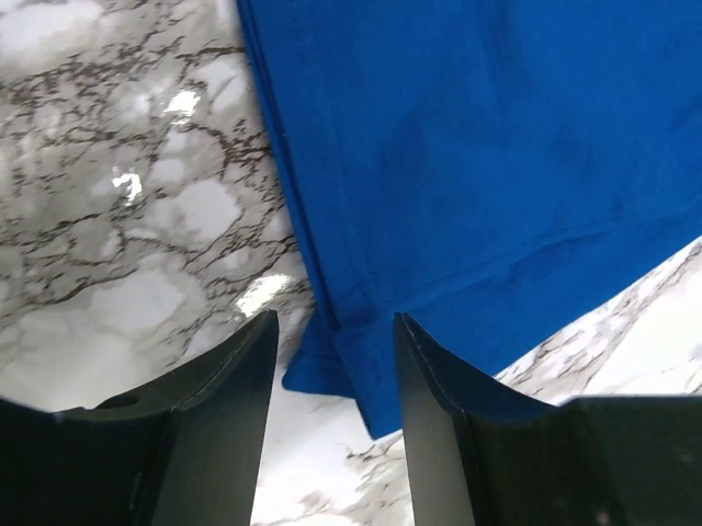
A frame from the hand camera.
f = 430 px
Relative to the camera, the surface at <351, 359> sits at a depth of 169 millimeters.
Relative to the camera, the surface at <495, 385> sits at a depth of 86 millimeters.
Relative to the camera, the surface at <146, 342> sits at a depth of 171 millimeters.
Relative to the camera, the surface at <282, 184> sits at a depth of 154 millimeters.
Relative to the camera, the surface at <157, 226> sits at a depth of 155 millimeters.
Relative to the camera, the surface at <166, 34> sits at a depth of 133 millimeters.
